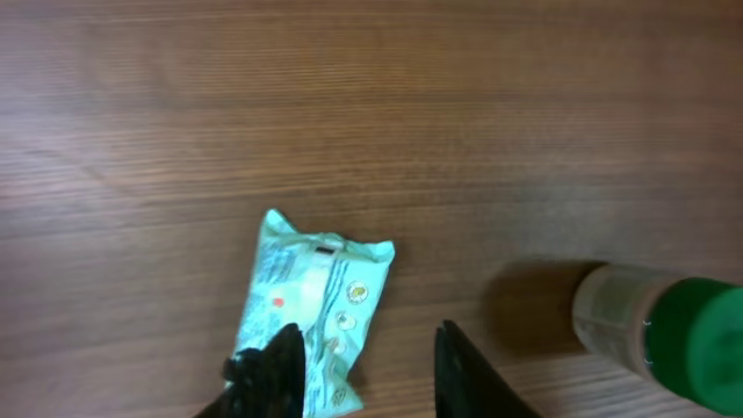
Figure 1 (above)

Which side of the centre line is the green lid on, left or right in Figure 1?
right

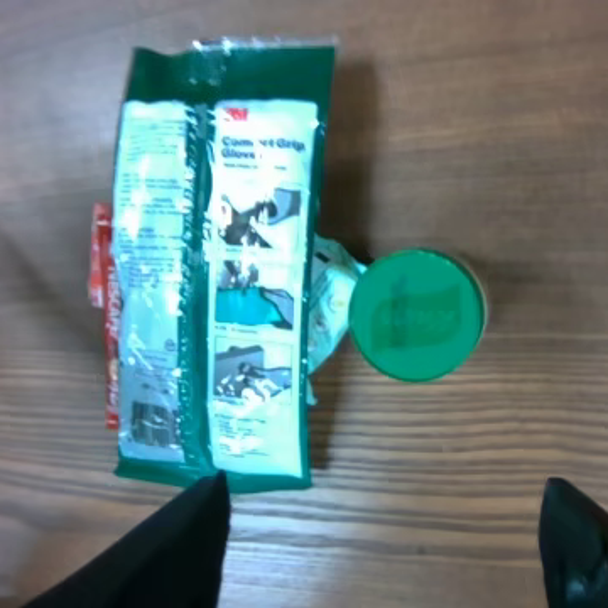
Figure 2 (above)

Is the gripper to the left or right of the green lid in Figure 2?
left

